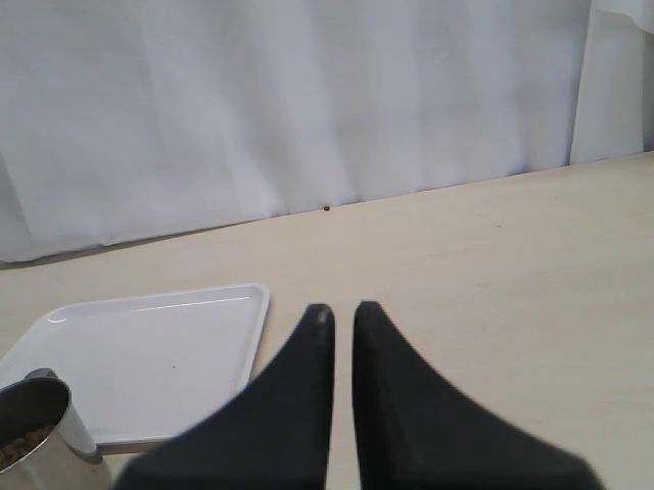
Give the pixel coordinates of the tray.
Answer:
(154, 338)

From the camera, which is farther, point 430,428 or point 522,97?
point 522,97

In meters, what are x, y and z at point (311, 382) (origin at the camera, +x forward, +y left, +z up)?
(0.080, 0.002, -0.025)

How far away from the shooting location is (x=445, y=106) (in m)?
0.636

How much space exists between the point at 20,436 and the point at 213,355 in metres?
0.156

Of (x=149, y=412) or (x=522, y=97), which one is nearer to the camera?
(x=149, y=412)

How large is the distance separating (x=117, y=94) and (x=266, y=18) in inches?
7.80

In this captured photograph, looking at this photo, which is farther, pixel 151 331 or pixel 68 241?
pixel 68 241

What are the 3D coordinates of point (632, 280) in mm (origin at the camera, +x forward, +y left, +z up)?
(456, -274, -50)

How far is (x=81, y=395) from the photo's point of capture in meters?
0.442

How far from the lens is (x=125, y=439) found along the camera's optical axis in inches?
15.00

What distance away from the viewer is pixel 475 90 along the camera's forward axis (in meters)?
0.629

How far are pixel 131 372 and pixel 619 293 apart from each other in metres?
0.438

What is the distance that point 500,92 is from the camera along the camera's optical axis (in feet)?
2.073

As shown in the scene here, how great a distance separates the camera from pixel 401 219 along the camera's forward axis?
63.3 centimetres

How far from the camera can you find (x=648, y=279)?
454 mm

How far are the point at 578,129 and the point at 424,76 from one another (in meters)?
0.223

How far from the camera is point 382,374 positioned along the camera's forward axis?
0.271 feet
